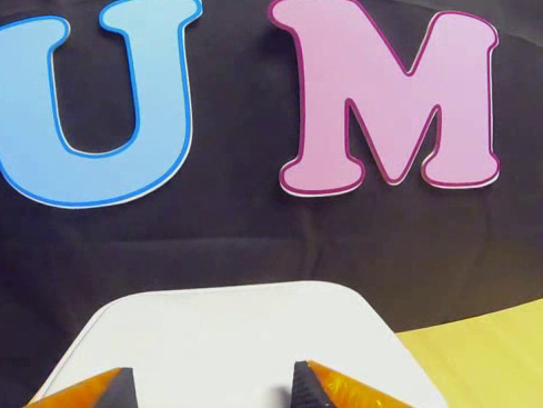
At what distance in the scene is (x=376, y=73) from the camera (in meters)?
0.423

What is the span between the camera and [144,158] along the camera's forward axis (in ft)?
1.390

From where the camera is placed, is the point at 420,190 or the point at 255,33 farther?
the point at 420,190

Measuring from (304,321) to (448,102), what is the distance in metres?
0.405

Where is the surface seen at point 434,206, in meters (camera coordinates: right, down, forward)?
(0.253, 0.001, 0.508)

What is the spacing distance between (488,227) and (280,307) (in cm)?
47.0

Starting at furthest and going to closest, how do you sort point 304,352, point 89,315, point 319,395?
point 89,315 → point 304,352 → point 319,395

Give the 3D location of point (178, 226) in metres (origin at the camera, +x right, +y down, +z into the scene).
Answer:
(-0.128, 0.034, 0.475)

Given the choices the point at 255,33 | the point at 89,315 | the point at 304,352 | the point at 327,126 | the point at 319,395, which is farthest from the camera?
the point at 89,315

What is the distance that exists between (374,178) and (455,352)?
399 mm

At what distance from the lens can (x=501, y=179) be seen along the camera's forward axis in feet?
1.645

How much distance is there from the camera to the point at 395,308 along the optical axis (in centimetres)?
58.9

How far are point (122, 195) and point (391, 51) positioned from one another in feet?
1.372

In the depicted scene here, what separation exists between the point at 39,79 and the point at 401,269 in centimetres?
62.2

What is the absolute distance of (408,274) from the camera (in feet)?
1.827

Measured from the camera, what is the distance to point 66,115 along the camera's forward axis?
15.26 inches

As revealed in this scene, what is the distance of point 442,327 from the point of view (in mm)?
620

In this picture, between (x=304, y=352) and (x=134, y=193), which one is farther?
(x=134, y=193)

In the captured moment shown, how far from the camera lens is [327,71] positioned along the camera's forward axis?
0.416 metres

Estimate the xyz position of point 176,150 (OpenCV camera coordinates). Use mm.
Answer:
(-117, -77, 427)

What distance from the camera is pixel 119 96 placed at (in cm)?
39.1

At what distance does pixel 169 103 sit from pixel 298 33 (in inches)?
7.42
